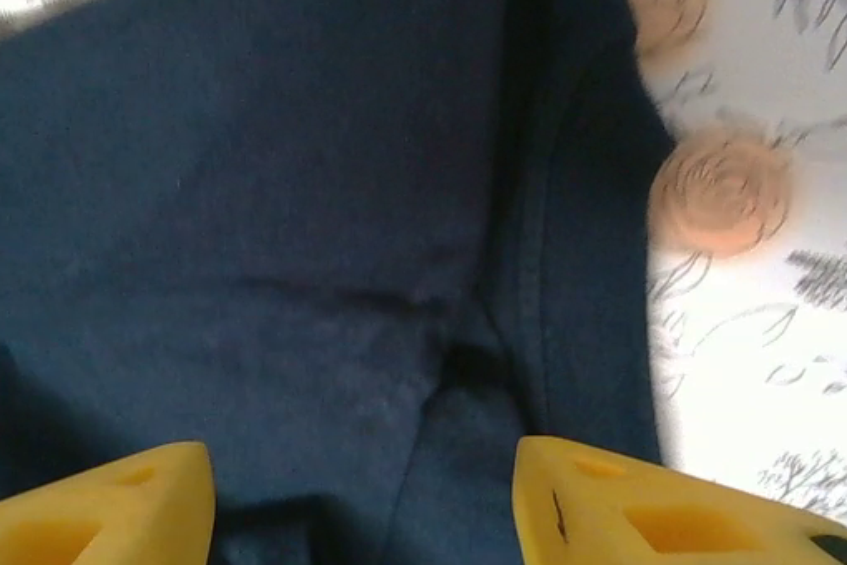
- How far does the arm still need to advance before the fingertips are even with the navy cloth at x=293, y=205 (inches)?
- Approximately 3 in.
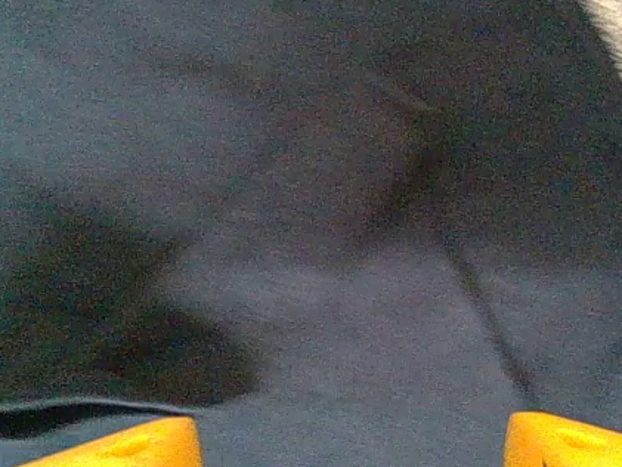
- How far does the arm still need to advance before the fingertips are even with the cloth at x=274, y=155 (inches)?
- Approximately 4 in.
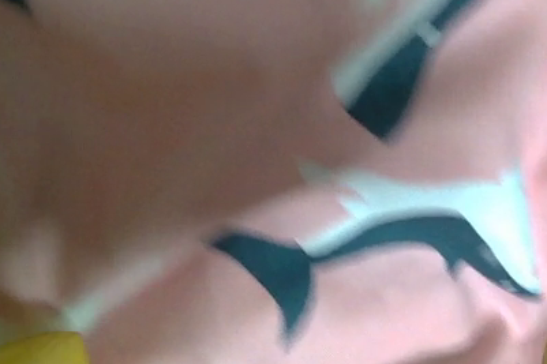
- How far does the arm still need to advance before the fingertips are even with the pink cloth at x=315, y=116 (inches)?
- Approximately 2 in.
